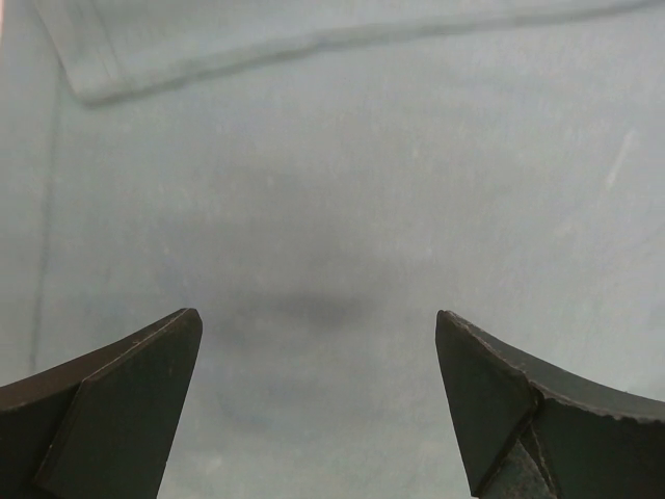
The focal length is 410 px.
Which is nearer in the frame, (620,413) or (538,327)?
(620,413)

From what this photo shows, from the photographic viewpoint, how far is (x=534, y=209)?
0.23 meters

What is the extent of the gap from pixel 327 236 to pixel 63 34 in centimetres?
14.7

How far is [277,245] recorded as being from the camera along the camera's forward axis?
0.669 ft

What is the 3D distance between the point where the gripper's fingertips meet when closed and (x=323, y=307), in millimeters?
63

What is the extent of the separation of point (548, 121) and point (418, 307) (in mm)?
129

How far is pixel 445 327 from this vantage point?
5.38 inches

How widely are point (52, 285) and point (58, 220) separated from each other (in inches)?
1.18

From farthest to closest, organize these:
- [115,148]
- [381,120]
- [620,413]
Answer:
[381,120]
[115,148]
[620,413]

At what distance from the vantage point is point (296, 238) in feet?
0.67

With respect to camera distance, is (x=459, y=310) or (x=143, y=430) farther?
(x=459, y=310)

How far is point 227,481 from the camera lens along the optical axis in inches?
8.13

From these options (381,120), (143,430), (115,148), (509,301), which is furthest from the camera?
(509,301)

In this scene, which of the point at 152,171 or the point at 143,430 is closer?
the point at 143,430

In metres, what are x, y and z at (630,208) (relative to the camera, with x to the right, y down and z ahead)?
(0.176, -0.027, 0.242)

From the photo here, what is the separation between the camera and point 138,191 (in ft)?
0.62

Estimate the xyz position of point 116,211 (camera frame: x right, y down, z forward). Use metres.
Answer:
(-0.104, -0.019, 0.189)

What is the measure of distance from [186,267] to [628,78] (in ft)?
0.89

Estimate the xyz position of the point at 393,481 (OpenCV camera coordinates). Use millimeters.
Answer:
(30, 128, 224)

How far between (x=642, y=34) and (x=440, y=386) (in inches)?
9.40

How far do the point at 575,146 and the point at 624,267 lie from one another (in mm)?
81

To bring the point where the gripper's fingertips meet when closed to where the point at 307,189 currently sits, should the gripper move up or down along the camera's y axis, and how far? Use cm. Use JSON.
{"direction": "up", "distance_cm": 5.6}

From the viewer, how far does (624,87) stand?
9.35 inches

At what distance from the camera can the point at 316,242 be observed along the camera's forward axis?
20.8 cm

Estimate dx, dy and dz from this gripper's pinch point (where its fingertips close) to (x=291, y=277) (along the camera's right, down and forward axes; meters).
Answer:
(-0.016, -0.012, 0.058)

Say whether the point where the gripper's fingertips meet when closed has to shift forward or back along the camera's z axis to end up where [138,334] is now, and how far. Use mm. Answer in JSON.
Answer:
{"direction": "back", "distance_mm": 34}

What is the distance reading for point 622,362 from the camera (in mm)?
248
